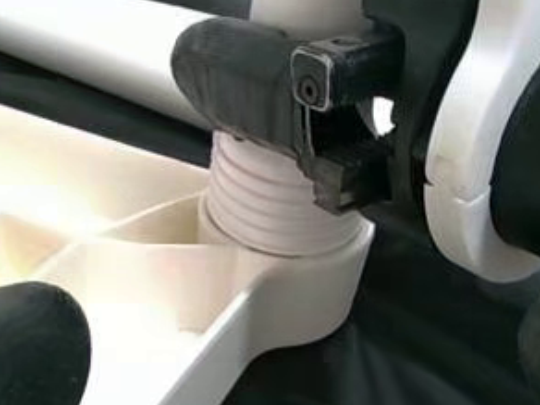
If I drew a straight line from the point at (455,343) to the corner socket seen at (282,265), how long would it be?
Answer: 6.5cm
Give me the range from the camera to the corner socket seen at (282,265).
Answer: 19.3cm
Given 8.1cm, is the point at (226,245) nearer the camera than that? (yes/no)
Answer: no
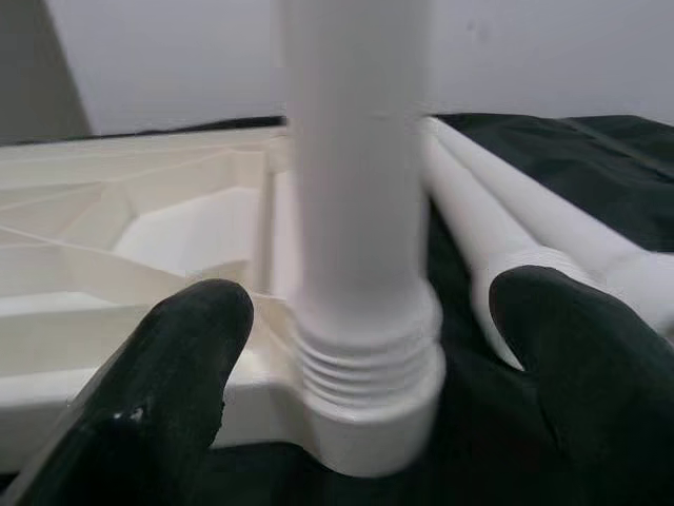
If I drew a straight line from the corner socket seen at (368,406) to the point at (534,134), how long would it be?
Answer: 35.6cm
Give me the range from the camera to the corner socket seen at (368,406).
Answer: 12.2cm
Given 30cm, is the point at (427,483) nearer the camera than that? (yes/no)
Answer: yes
